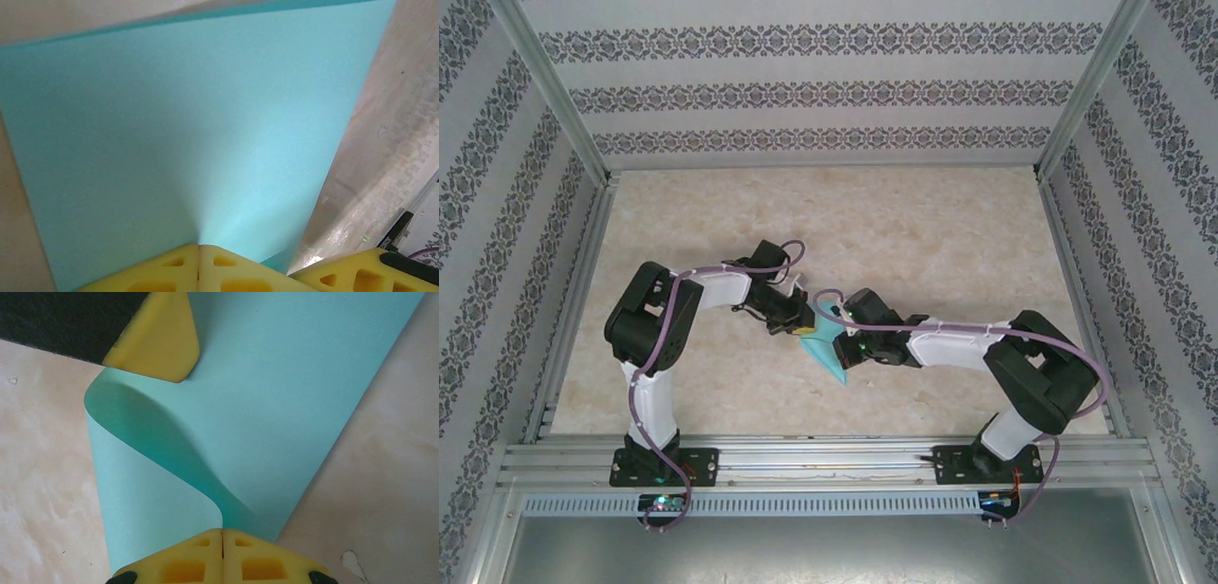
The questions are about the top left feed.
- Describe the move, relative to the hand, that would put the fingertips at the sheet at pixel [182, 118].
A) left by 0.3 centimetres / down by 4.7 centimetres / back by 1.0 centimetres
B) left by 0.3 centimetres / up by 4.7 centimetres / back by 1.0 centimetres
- B
